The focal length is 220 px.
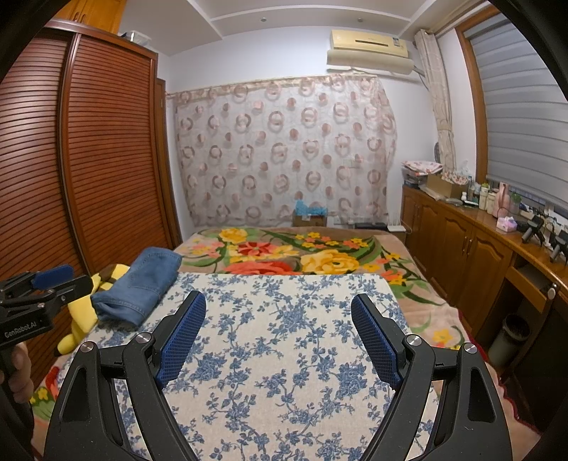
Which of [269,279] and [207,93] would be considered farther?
[207,93]

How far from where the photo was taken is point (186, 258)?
3.750 ft

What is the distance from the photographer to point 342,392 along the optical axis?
24.5 centimetres

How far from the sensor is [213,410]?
224mm

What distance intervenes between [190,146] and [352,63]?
1.866 metres

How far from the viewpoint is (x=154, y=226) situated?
1.235 metres

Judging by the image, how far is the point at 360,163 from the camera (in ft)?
6.349

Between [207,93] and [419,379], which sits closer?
[419,379]

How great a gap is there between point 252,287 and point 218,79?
2.224 meters

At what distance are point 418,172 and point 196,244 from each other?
1.903 metres

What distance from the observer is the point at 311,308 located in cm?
42.9

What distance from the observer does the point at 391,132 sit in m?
1.786

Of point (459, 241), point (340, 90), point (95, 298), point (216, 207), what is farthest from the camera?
point (216, 207)

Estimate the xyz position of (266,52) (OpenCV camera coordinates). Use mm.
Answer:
(-116, -1844, 1640)

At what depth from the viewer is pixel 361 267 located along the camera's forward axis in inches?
41.33

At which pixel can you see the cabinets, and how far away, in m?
[462,255], 1.058 m

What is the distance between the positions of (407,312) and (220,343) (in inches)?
27.33

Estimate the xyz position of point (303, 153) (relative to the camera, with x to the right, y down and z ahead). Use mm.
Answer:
(245, -794, 2008)
